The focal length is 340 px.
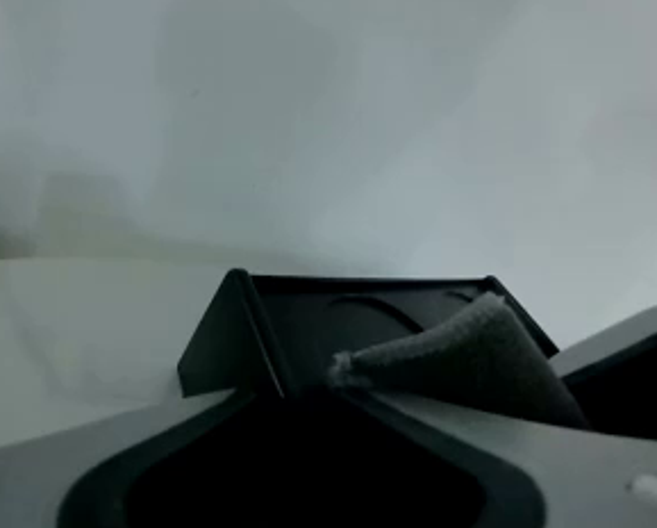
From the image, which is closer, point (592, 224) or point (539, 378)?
point (539, 378)

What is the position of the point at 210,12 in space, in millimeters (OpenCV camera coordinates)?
(-81, -177, 195)

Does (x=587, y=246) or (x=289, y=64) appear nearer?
(x=289, y=64)

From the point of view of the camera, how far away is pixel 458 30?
22.3 centimetres

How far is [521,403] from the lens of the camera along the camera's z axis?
9.1cm

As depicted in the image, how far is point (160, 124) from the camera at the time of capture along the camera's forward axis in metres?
0.241

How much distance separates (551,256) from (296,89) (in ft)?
1.162

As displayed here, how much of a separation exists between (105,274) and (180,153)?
13.0cm

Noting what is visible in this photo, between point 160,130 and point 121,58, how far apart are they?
65 mm

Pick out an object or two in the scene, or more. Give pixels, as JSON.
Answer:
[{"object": "box", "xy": [351, 324]}]

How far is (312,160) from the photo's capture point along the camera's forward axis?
0.280 meters

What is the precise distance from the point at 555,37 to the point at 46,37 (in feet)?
1.370

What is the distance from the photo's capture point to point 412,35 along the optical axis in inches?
8.77

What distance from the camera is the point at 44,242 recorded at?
29.2 centimetres

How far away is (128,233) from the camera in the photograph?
0.988ft

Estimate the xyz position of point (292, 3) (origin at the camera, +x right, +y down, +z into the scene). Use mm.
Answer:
(-23, -182, 199)

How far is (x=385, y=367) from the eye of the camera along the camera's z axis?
10.9 cm

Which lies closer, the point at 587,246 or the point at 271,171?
the point at 271,171
